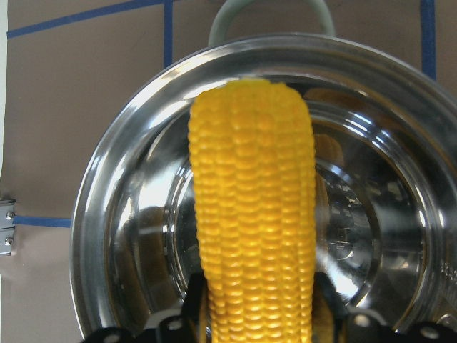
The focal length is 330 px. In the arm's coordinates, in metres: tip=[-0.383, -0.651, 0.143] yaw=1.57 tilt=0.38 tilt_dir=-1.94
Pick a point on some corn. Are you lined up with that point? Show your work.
Corn: at (251, 143)
Where the gripper would land: (256, 291)
Gap right in the image ≈ 0.009 m
Gap up in the image ≈ 0.068 m
Image right, in the arm's axes = (cos(yaw), sin(yaw)) = (cos(1.57), sin(1.57)) = (0.001, 1.000)
Image up, in the arm's axes = (-sin(yaw), cos(yaw)) = (-1.000, 0.001)
Move = gap right * image right + gap up * image up = 0.009 * (0.001, 1.000) + 0.068 * (-1.000, 0.001) = (-0.068, 0.009) m
Target = tip + move = (-0.383, -0.651) + (-0.068, 0.009) = (-0.451, -0.642) m
Distance to move = sqrt((-0.068)^2 + 0.009^2) = 0.069 m
Lined up (within 0.02 m)? 0.069 >= 0.02, so no
